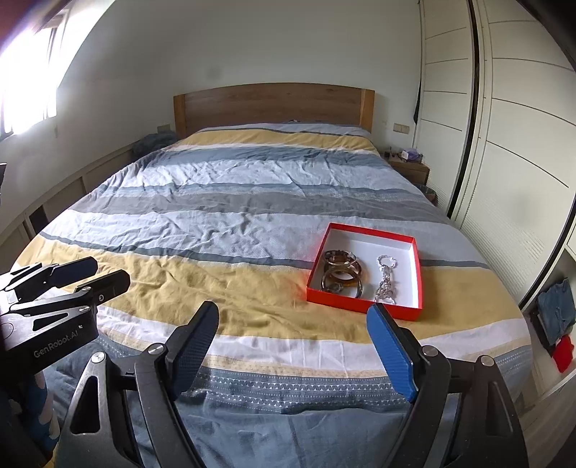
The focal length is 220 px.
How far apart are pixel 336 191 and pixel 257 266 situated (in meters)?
0.454

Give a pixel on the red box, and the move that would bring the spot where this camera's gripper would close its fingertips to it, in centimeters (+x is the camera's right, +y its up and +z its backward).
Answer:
[364,302], offset (11.5, -5.7, -21.3)

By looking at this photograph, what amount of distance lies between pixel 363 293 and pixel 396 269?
0.107m

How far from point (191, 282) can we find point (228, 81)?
197.7cm

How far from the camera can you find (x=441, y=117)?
1.290 metres

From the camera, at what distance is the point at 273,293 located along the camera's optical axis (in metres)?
0.388

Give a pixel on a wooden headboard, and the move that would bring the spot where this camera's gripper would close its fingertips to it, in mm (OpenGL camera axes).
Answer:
[273,106], offset (-174, 1251, -1543)

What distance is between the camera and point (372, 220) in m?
0.591

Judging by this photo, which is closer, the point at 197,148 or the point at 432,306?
the point at 432,306

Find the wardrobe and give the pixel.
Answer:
(518, 151)

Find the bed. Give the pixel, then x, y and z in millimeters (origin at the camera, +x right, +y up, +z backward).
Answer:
[230, 223], at (-166, 57, -572)

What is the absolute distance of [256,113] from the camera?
1708 mm

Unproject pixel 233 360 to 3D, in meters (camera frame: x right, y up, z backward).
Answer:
(-0.083, -0.160, -0.271)

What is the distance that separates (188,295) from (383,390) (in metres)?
0.357

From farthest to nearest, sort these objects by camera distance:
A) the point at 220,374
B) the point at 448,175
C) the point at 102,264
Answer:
the point at 448,175 > the point at 102,264 > the point at 220,374

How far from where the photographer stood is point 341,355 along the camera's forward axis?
0.950 ft

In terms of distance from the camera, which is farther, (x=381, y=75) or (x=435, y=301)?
(x=381, y=75)

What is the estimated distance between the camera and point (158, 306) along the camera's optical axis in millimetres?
339

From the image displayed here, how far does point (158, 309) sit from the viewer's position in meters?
0.334

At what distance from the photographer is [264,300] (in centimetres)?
37.7

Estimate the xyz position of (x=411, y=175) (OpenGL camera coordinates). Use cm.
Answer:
(102.0, 60.1, -165.2)
